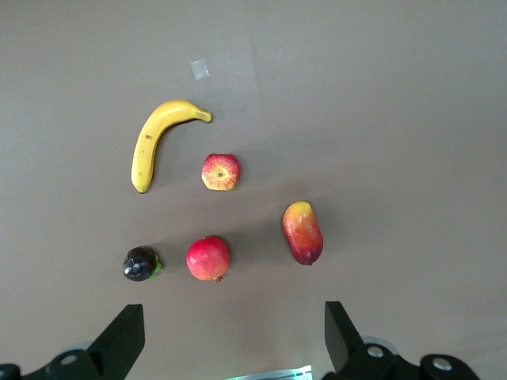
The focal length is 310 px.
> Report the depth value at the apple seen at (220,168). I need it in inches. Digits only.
20.1
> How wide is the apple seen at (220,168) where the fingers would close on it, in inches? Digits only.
2.5
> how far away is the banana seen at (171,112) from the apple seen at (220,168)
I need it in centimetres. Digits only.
12.5
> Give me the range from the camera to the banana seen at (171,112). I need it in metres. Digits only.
0.513
